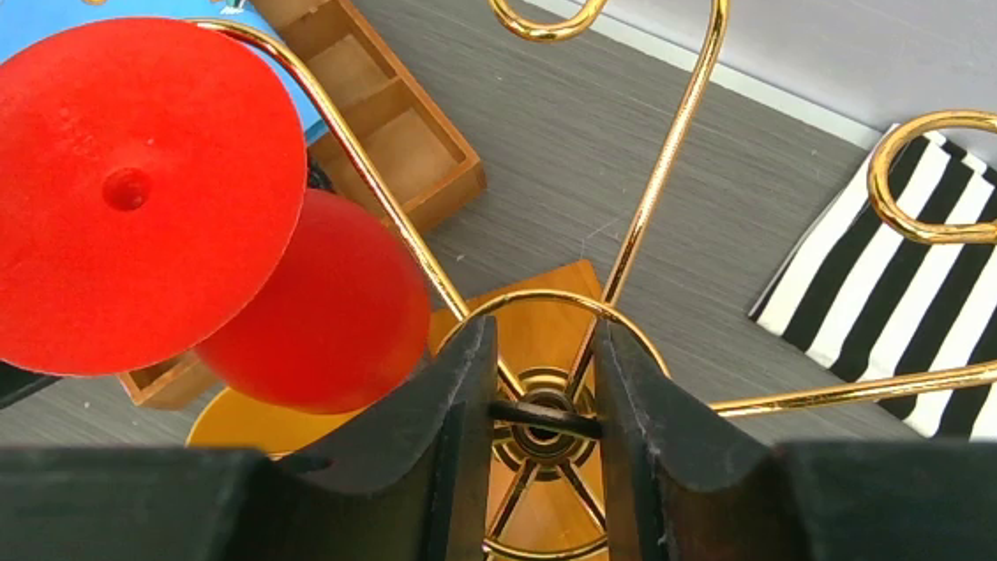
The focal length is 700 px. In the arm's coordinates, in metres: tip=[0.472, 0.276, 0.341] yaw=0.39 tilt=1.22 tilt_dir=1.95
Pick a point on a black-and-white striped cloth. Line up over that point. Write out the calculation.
Black-and-white striped cloth: pixel (883, 263)
Spot straight below the gripper: (542, 449)
Error right in the picture ≈ 0.237 m
Error up in the picture ≈ 0.123 m
Picture right, in the arm's axes = (cos(yaw), sin(yaw)) = (cos(0.39), sin(0.39)) = (0.925, 0.380)
Picture up, in the arm's axes = (-sin(yaw), cos(yaw)) = (-0.380, 0.925)
Move = error right × picture right + error up × picture up = 0.237 × (0.925, 0.380) + 0.123 × (-0.380, 0.925) = (0.172, 0.204) m
Goal = tip + move = (0.472, 0.276) + (0.172, 0.204) = (0.644, 0.480) m
Distance to move = √(0.172² + 0.204²) = 0.267 m
Lined up already (within 0.02 m)? 0.267 ≥ 0.02, so no
